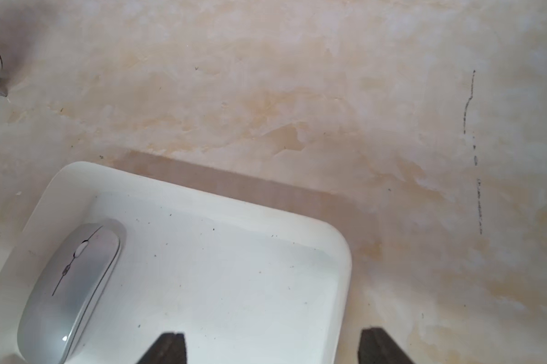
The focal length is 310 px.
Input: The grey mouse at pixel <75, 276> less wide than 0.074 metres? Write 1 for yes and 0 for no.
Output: 1
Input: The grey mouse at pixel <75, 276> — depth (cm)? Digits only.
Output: 25.4
